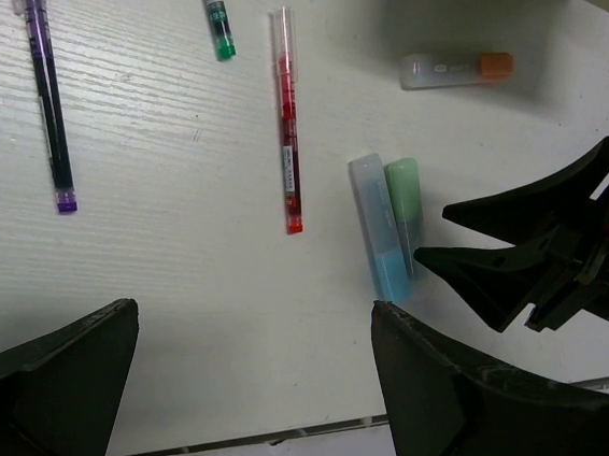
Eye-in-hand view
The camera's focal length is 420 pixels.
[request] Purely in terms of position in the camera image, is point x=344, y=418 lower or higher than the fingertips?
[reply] Point x=344, y=418 is lower in the camera image.
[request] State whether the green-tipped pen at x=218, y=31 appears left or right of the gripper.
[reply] I'd say left.
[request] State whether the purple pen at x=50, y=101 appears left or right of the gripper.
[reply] I'd say left.
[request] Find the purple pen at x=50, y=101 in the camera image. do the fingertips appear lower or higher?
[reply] In the camera image, the fingertips appear lower than the purple pen at x=50, y=101.
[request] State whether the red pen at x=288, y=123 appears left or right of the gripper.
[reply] I'd say right.
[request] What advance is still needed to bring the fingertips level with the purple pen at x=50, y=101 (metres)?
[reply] Close to 0.112 metres.
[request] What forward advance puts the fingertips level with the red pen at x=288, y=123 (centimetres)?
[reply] The red pen at x=288, y=123 is 16.1 centimetres ahead.
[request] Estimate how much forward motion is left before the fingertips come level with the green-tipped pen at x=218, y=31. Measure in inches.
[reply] Still 6.9 inches.
